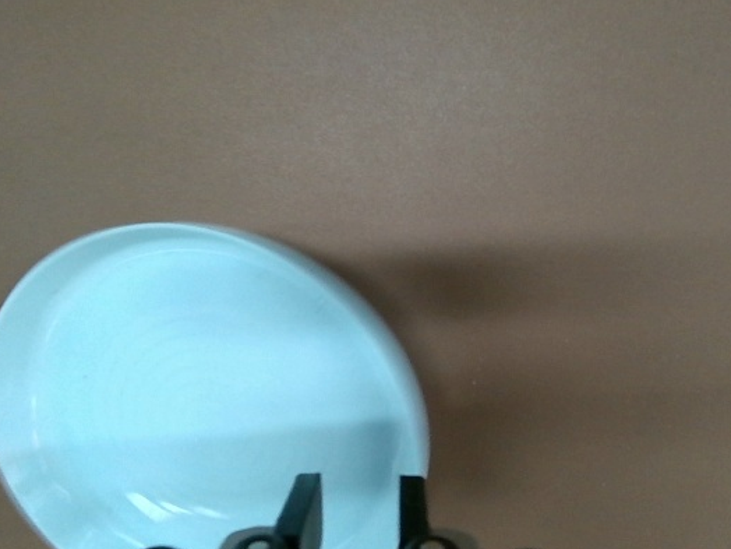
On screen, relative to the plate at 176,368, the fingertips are lower.
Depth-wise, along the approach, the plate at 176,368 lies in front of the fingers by 0.057 meters.
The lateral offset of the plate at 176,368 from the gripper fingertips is 0.078 meters to the left.
